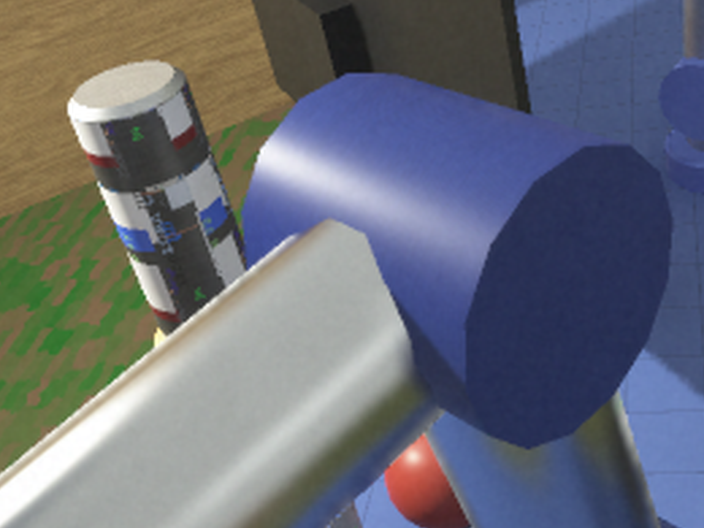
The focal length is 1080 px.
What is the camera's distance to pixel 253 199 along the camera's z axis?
36.4cm

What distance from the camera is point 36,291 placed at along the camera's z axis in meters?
2.782

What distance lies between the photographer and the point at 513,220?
0.956ft

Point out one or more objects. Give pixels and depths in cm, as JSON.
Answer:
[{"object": "can", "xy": [161, 185], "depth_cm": 49.6}]

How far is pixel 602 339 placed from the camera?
1.112 ft

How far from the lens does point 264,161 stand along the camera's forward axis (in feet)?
1.187
